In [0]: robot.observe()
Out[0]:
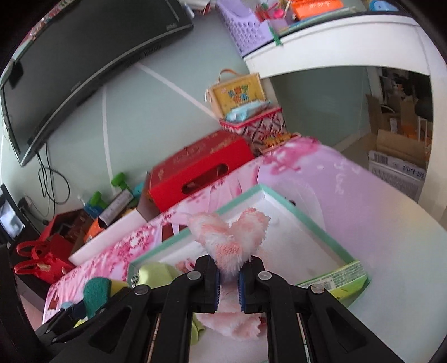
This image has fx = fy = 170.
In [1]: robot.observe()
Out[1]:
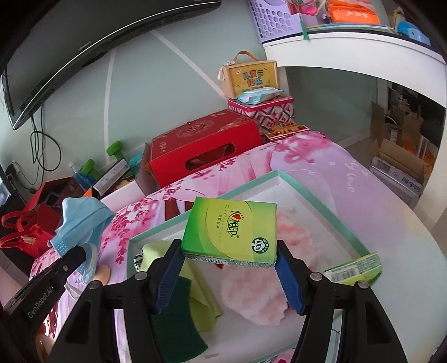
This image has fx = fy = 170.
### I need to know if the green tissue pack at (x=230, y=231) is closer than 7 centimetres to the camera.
no

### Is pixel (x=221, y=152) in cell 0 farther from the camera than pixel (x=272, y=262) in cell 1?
yes

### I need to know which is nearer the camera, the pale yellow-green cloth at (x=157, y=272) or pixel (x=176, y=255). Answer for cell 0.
pale yellow-green cloth at (x=157, y=272)

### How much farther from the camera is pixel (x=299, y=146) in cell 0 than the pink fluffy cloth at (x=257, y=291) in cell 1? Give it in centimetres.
23.9

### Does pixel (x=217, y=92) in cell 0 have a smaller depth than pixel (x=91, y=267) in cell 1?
no

